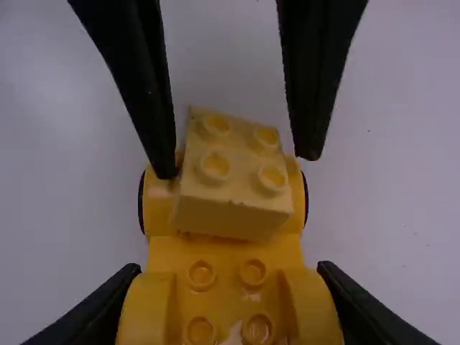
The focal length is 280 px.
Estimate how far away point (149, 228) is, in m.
0.09
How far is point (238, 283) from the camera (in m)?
0.08
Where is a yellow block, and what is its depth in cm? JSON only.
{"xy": [235, 194], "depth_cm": 7.8}
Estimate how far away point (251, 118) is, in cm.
16.2
